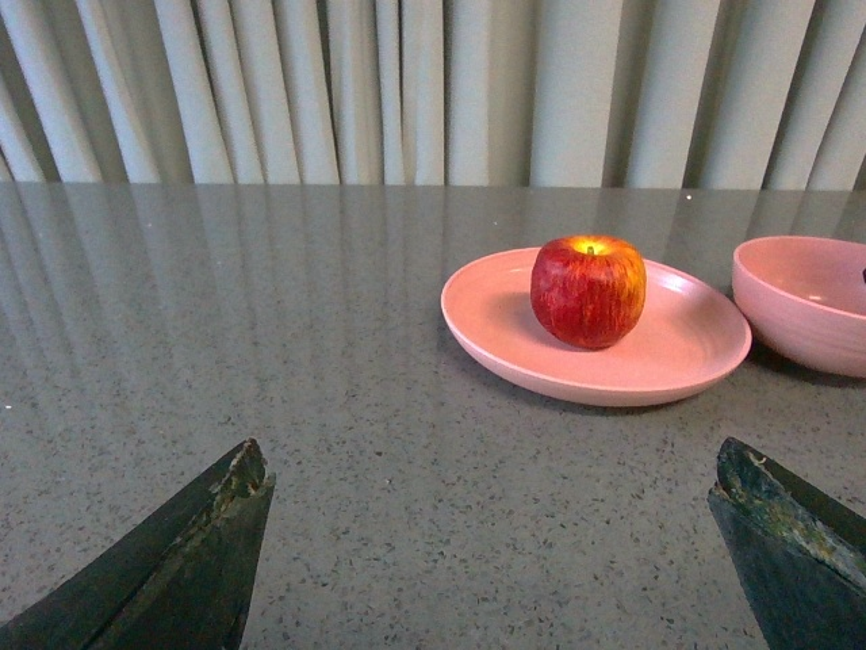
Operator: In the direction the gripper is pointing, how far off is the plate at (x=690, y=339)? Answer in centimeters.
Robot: Approximately 23.0 centimeters.
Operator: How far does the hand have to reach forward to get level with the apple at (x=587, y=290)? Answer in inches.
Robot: Approximately 8.1 inches.
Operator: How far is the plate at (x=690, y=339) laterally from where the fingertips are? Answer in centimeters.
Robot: Right: 16.3 centimeters.
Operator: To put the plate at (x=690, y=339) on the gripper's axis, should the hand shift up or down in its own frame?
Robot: Down.
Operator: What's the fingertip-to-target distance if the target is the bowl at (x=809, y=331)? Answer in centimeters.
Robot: Approximately 28.7 centimeters.
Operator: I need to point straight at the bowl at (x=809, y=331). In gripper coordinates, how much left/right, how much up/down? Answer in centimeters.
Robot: Right: 20.4 centimeters; down: 8.1 centimeters.
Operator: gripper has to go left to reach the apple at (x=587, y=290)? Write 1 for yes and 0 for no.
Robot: 0
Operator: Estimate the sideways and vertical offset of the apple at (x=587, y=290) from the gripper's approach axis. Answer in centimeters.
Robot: Right: 8.1 centimeters; down: 6.6 centimeters.
